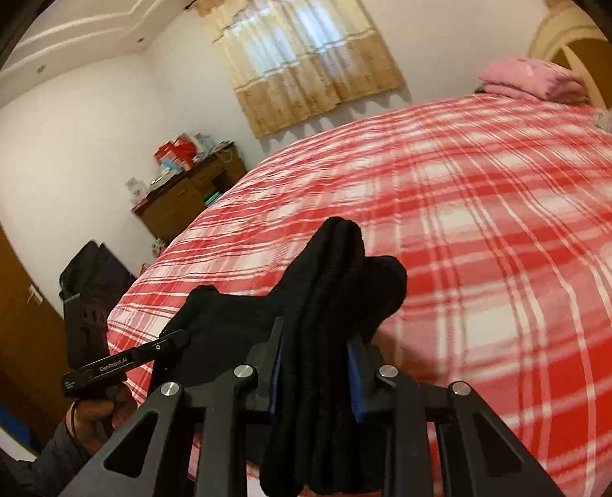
how much farther is the spot at pixel 194,116 compared to the bed at 489,225
Report lengths in centimeters. Return JSON.
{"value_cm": 208.1}
What's the depth to the spot at pixel 223,142 in centimeters? Return JSON.
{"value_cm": 239.6}
What depth does the camera see the spot at pixel 373,100 at in centimeters? Return JSON.
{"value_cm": 178.4}
How far does the spot at pixel 507,211 lie from the point of view of this shot in centimeters? Return JSON.
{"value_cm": 22.5}
Looking at this photo, is the spot at pixel 457,233 farther from the camera than the spot at pixel 333,433? Return JSON.
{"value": true}
Estimate, in the real 3D scene, the distance from the bed at 489,225 to the spot at pixel 457,233. Report lengths in centimeters. Return JSON.
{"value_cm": 4.4}
